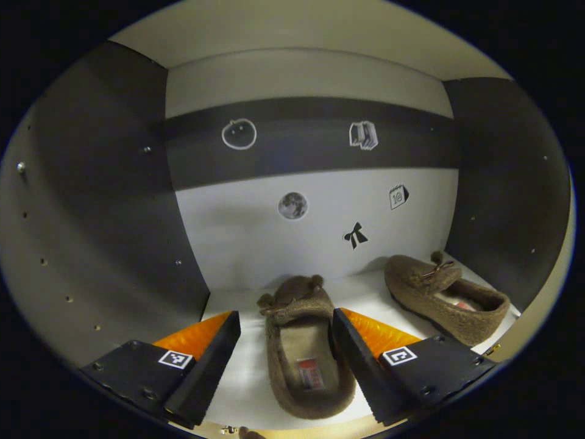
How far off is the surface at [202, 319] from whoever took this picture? 23.6 cm
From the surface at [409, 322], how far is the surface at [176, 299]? 31.7 cm
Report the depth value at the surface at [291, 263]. 29.9 cm
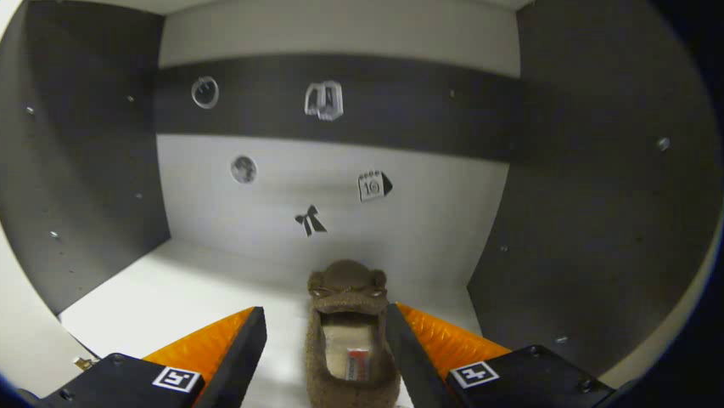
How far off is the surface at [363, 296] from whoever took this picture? 22.8 cm
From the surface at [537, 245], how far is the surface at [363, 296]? 17.6 cm
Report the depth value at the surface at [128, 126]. 24.9 cm
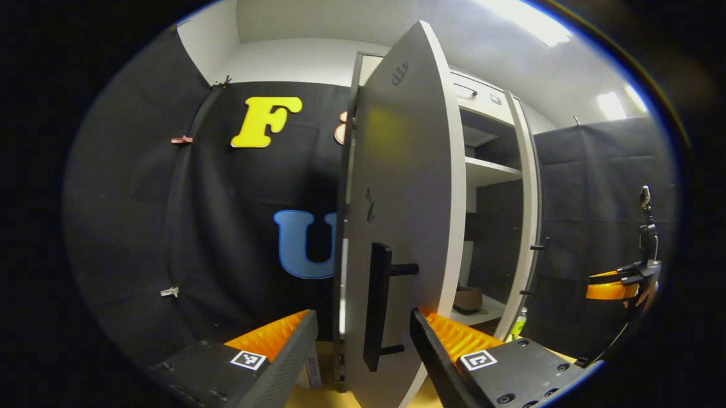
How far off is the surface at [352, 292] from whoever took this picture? 32.7 cm
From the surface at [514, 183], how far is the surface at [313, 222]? 79.1 cm
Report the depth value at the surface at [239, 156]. 76.4 cm
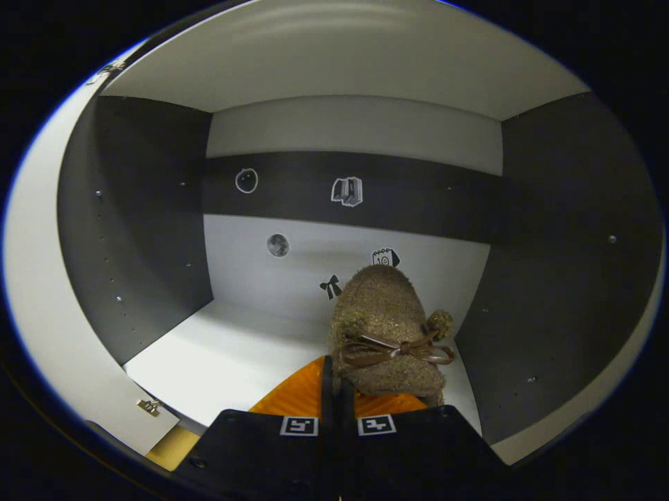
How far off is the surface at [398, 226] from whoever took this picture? 31.0 cm
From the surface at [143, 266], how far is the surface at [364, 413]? 34.2 cm
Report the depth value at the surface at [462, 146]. 25.7 cm
